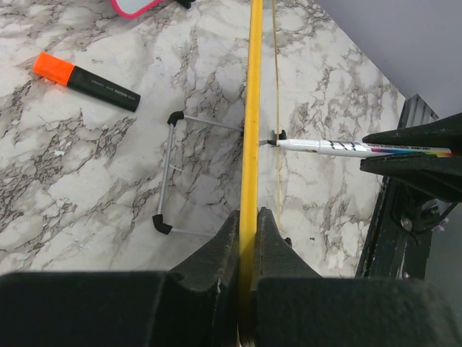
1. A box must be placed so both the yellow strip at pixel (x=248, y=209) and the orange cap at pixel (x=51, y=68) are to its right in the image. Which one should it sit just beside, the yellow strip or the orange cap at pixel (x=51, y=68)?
The orange cap
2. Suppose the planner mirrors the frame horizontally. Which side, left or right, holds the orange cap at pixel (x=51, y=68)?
Right
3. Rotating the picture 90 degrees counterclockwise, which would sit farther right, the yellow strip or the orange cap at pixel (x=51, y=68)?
The yellow strip
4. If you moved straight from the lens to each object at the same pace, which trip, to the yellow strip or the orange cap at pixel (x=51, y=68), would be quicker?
The yellow strip
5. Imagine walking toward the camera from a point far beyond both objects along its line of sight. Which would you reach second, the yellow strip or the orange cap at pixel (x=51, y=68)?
The yellow strip
